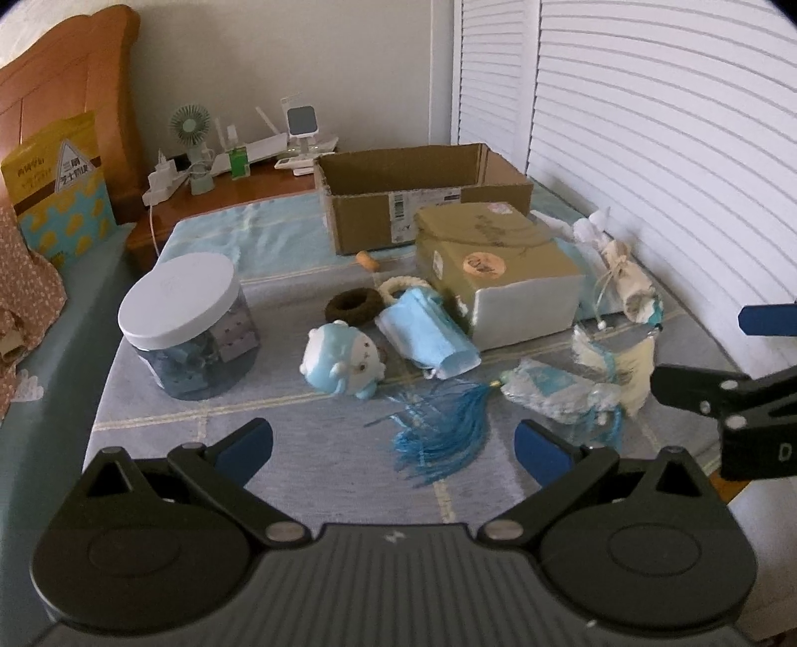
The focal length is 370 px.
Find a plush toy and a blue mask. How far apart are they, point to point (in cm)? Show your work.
Plush toy: pixel (344, 360), depth ≈ 22.2 cm
Blue mask: pixel (426, 333), depth ≈ 24.1 cm
Gap across the image ≈ 5.3 cm
Depth gap = 24.1 − 22.2 = 1.9 cm
Straight-line distance = √(gap across the image² + depth gap²) = √(5.3² + 1.9²) = 5.6 cm
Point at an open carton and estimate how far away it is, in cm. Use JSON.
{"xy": [424, 194], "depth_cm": 34.6}
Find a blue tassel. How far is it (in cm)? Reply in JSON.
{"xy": [441, 430], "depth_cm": 22.5}
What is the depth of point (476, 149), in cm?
45.3
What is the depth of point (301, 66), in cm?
77.2
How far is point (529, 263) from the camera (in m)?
0.252
